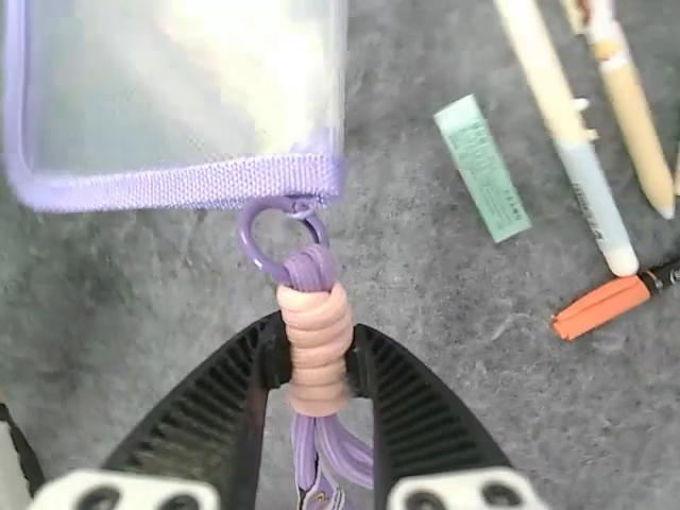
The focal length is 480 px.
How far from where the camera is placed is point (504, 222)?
0.197 metres

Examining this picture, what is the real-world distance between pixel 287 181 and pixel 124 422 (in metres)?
0.172

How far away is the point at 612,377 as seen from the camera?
0.228 metres

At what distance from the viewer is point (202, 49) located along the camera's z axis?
0.190 metres

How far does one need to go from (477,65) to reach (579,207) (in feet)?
0.250

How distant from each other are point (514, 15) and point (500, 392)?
16.6 centimetres

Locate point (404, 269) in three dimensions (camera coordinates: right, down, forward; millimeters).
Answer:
(25, 6, 218)

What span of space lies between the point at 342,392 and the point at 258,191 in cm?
6.0

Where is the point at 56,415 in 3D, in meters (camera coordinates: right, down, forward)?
(-0.144, 0.079, 0.236)

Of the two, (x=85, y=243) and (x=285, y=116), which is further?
(x=85, y=243)

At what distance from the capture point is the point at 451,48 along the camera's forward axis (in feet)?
0.647

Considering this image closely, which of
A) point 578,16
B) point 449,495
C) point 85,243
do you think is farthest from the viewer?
point 85,243

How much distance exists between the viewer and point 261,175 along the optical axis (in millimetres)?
136

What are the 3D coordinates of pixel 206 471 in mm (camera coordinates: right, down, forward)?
(-23, 34, 77)

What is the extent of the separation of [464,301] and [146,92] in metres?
0.163

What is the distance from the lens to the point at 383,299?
221 mm

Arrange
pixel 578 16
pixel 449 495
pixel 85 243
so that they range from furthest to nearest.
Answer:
pixel 85 243
pixel 578 16
pixel 449 495

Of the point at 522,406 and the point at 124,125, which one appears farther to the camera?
the point at 522,406

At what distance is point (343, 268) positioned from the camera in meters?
0.218

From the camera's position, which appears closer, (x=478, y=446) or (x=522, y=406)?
(x=478, y=446)

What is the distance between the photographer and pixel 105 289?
0.221 m

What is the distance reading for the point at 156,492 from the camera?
2.74 inches

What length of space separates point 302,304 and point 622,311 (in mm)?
165
